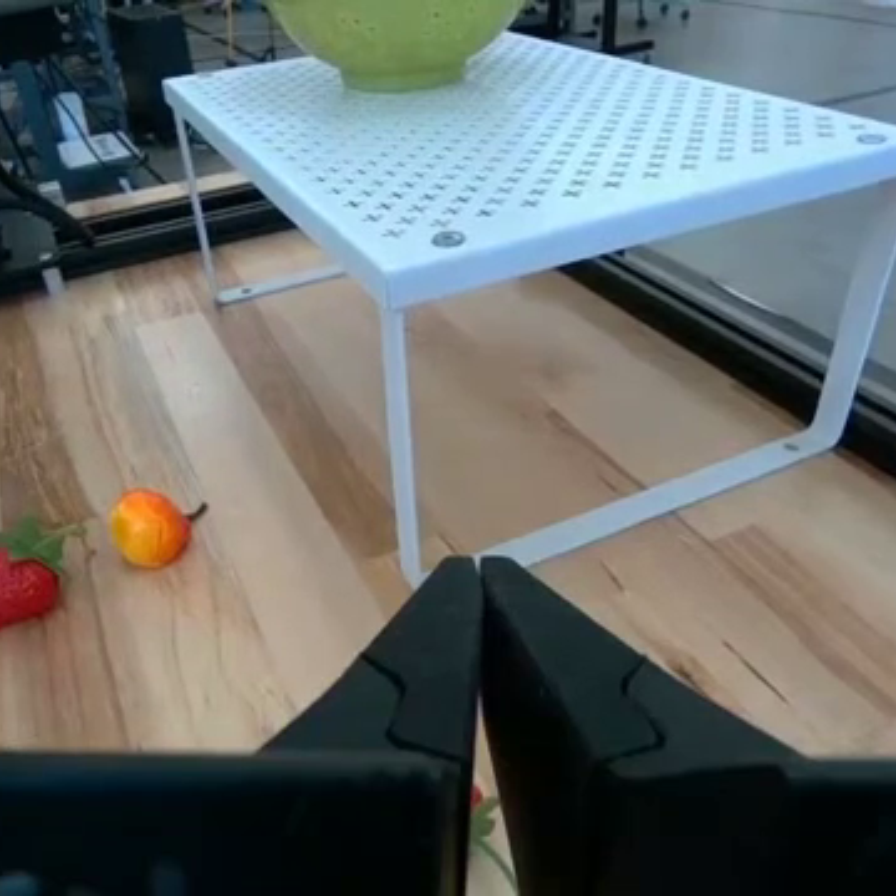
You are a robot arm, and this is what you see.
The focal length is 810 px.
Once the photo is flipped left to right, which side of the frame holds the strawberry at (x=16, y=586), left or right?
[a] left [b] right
b
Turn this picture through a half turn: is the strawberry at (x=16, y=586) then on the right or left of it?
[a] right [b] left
a
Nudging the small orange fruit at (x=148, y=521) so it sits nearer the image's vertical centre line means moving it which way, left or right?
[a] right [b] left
a
